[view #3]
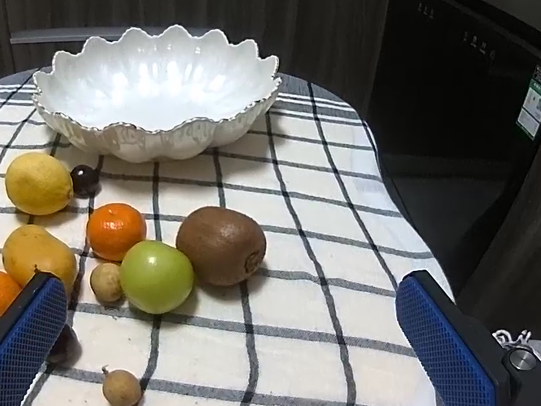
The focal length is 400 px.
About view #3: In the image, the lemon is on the left.
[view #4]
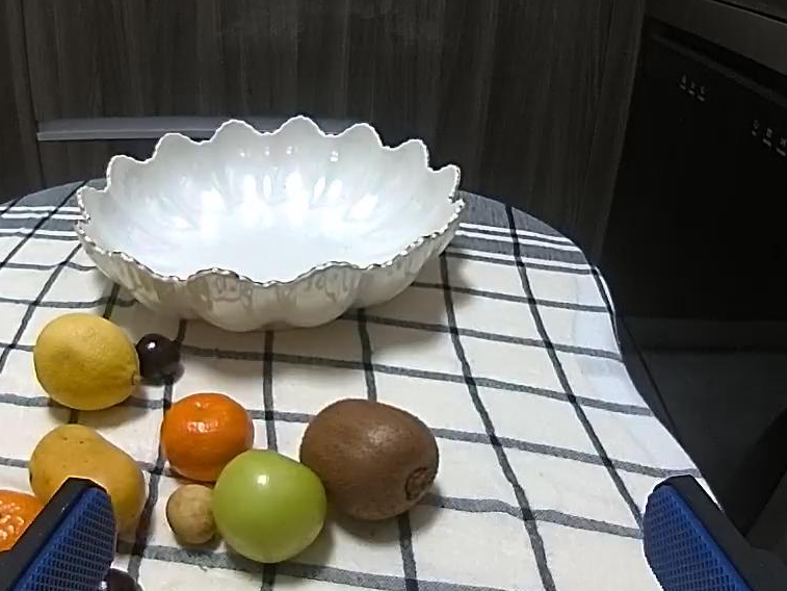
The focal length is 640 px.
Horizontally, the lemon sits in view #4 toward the left.
